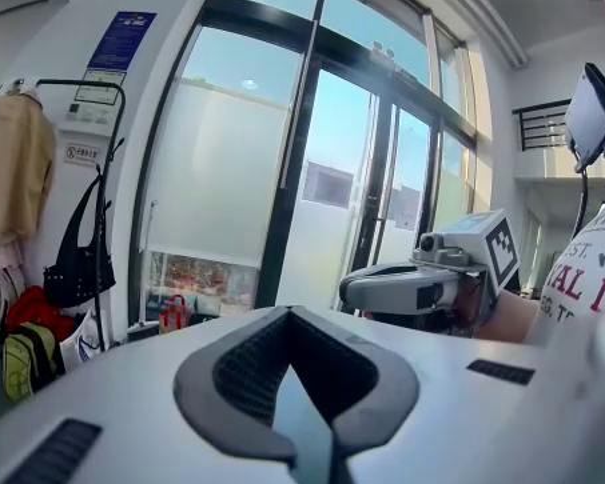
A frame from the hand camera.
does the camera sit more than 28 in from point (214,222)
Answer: Yes.
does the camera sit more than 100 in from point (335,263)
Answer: No.
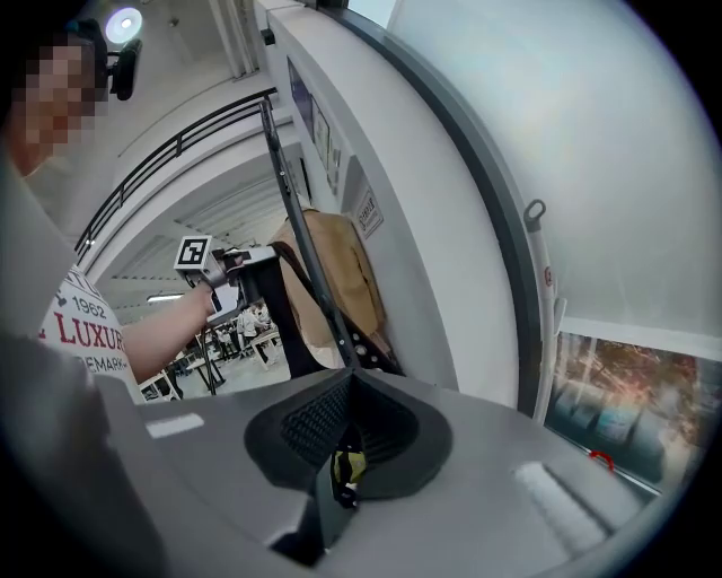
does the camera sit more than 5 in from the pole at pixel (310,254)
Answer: Yes.
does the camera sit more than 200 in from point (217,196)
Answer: No.
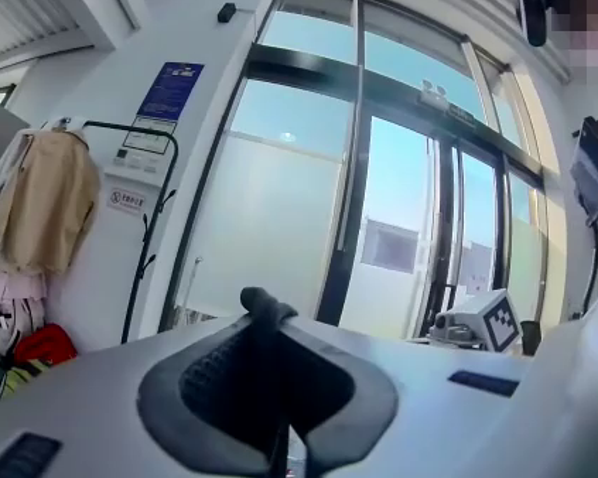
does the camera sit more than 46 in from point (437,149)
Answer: Yes.
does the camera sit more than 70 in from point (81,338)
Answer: No.
